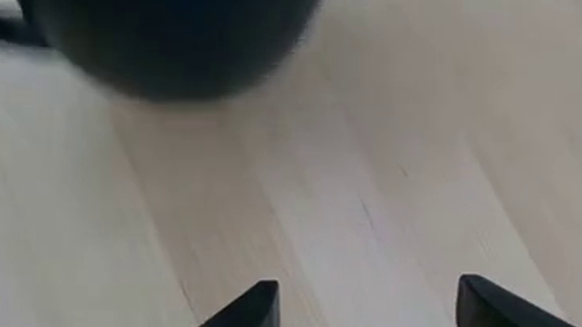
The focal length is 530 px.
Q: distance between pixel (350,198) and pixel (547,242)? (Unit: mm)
roughly 89mm
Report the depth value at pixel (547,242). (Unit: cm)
Roughly 22.3cm from the viewpoint.
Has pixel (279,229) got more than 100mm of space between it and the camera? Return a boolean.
true
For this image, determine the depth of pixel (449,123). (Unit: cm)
Somewhere near 24.2cm.
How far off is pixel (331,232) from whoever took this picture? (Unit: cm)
Roughly 21.9cm.
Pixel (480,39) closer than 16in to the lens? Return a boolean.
true
